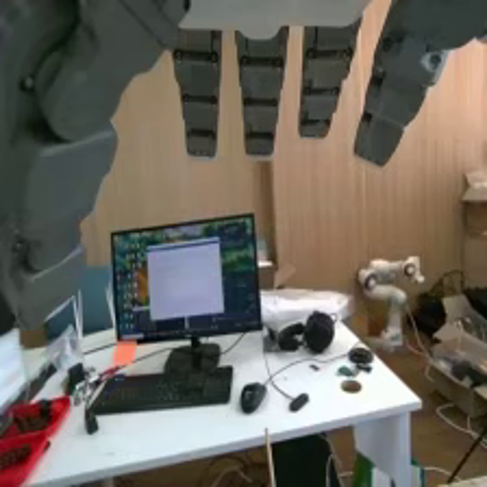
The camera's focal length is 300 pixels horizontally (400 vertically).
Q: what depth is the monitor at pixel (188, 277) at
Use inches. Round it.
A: 43 inches.
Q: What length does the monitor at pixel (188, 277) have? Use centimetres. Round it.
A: 54 centimetres.
